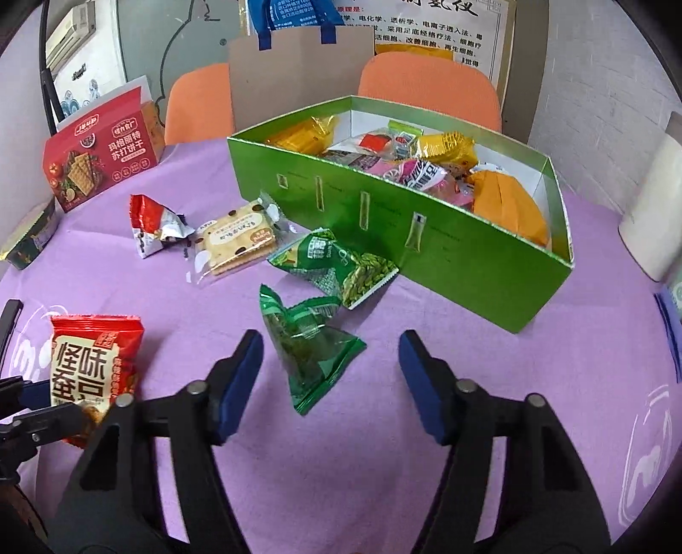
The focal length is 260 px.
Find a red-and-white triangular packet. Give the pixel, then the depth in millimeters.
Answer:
(154, 225), 184 millimeters

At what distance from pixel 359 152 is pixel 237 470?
284 mm

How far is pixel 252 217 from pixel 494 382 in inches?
8.28

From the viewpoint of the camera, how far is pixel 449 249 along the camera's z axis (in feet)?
0.46

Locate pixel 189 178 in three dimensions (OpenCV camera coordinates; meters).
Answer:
(-0.185, -0.120, 0.298)

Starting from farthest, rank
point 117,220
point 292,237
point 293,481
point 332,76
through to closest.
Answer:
point 332,76 > point 117,220 > point 292,237 > point 293,481

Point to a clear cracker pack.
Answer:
[232, 245]

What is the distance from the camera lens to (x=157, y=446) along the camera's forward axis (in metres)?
0.10

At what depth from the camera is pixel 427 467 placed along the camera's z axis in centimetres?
9.7

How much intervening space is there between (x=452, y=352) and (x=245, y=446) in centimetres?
12.8

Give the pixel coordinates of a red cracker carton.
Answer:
(102, 166)

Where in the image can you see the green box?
(383, 238)

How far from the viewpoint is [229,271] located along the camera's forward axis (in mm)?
188

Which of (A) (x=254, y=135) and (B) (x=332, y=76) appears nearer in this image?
(A) (x=254, y=135)

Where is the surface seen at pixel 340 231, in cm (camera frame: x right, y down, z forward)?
(0.8, -2.8, 19.2)

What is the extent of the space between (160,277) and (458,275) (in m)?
0.22

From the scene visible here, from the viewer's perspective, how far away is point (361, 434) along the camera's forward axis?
11.3 cm

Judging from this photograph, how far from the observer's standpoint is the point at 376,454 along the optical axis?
0.10 meters

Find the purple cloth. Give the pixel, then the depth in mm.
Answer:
(526, 362), 127 mm

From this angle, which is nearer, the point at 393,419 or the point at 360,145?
the point at 393,419

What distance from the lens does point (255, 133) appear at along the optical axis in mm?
226

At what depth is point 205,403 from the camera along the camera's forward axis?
0.07 meters
